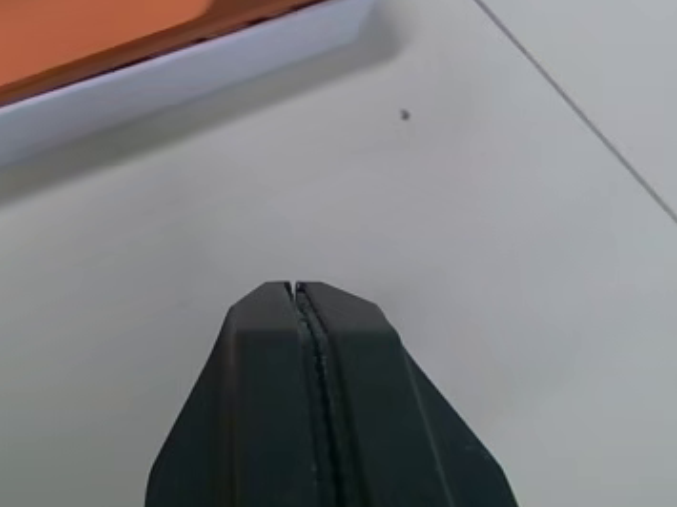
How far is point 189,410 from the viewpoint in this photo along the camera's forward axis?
7.1cm

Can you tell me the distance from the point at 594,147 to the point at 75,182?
177 millimetres

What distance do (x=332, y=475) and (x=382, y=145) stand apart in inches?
7.12

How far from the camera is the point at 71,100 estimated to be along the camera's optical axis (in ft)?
0.583

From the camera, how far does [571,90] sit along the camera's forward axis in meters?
0.271

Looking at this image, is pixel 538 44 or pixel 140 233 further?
pixel 538 44

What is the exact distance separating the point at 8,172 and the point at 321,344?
14.1 centimetres

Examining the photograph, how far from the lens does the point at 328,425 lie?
6.9 cm

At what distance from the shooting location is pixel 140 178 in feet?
0.656

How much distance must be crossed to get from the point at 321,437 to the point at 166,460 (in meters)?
0.014

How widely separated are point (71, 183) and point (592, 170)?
0.567ft

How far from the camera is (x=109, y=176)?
0.197 metres

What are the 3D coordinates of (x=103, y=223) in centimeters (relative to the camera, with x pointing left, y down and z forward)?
(6.1, -0.8, 19.0)

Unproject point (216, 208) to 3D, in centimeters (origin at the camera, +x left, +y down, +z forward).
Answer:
(3.4, -1.2, 20.5)

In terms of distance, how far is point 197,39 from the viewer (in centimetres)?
19.0

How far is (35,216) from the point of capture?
0.604 ft

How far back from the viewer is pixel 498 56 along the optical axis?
0.275 metres

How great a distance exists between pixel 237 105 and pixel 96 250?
0.064 m

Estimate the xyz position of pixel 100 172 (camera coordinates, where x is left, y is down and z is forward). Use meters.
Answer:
(0.064, -0.022, 0.196)
